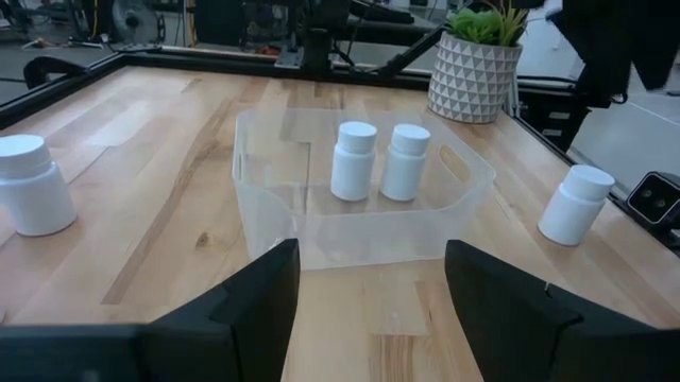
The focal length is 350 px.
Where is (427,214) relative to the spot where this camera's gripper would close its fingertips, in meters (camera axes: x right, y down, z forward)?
(0.053, -0.004, 0.147)

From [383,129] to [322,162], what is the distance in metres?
0.08

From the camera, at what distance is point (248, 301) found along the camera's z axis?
65 mm

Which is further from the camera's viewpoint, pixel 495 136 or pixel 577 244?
pixel 495 136

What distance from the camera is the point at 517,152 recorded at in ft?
1.62

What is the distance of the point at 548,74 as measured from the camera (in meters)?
0.79

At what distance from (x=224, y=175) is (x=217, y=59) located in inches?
15.51

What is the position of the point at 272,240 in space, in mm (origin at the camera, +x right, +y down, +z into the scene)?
(-51, 33, 248)

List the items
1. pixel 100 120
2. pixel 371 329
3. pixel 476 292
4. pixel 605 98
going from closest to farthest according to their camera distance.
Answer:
pixel 476 292
pixel 371 329
pixel 100 120
pixel 605 98

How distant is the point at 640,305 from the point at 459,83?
392 millimetres

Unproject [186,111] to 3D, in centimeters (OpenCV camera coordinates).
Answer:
(-22.6, -11.9, 49.4)

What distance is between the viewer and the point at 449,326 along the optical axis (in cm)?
23.8

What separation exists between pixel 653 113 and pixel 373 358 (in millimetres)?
3016

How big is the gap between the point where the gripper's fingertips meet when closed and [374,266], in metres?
0.17

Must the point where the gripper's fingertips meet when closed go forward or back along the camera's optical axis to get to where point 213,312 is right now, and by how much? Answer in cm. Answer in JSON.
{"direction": "back", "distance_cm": 4.8}

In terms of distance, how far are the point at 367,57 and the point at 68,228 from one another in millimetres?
680

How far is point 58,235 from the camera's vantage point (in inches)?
10.75

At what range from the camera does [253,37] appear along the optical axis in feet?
10.89

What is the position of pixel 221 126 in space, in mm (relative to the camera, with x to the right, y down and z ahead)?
(-164, -92, 465)

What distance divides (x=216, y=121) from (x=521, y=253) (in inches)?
16.07

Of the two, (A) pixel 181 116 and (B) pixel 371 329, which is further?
(A) pixel 181 116

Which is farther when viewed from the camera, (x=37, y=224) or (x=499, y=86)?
(x=499, y=86)

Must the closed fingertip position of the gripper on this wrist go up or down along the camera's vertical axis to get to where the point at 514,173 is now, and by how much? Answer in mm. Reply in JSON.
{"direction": "up", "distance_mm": 46}

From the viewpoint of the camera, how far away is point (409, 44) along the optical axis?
98.8 centimetres

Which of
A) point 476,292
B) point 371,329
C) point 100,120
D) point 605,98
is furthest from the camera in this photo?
point 605,98

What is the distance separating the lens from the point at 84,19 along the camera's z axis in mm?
3220

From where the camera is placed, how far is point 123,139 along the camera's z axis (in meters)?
0.41
